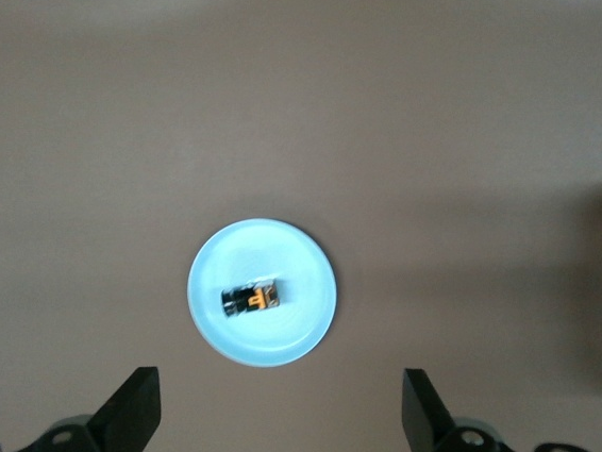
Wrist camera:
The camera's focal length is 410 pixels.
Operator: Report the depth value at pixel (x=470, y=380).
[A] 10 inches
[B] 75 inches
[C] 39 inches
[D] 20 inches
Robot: D
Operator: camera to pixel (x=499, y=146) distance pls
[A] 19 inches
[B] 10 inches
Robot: A
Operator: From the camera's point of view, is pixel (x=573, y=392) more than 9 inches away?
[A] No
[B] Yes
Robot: B
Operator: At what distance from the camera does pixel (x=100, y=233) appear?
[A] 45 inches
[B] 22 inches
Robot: B
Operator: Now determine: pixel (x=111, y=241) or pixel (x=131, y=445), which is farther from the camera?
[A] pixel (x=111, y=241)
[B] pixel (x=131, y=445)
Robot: A
